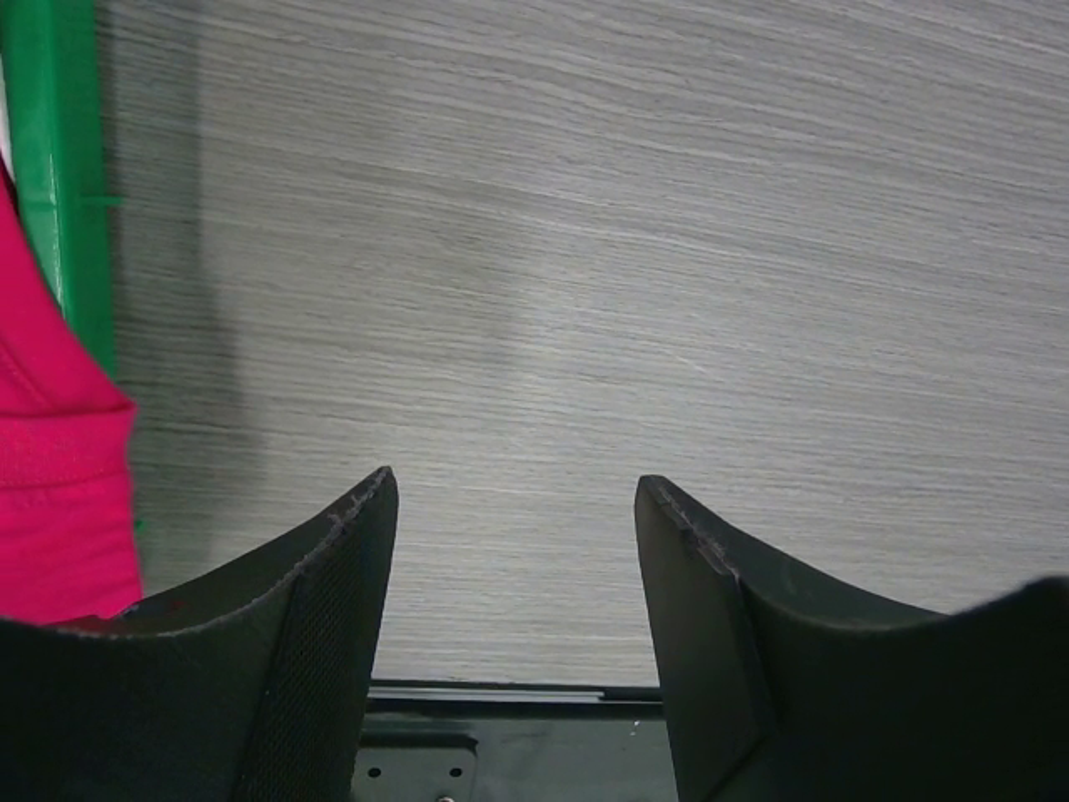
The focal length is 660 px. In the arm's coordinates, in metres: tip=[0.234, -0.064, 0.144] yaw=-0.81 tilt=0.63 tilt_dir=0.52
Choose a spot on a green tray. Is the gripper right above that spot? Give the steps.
Green tray: at (67, 166)
Spot straight below the gripper: (469, 367)
Gap right in the image ≈ -0.115 m
Gap up in the image ≈ 0.074 m
Image right, in the arm's axes = (cos(yaw), sin(yaw)) = (cos(-0.81), sin(-0.81)) = (0.689, -0.724)
Image up, in the arm's axes = (-sin(yaw), cos(yaw)) = (0.724, 0.689)
Move = gap right × image right + gap up × image up = -0.115 × (0.689, -0.724) + 0.074 × (0.724, 0.689) = (-0.026, 0.134) m
Target = tip + move = (0.234, -0.064) + (-0.026, 0.134) = (0.208, 0.070) m
Distance to move = √((-0.026)² + 0.134²) = 0.136 m
Lined up (within 0.02 m)? 0.136 ≥ 0.02, so no
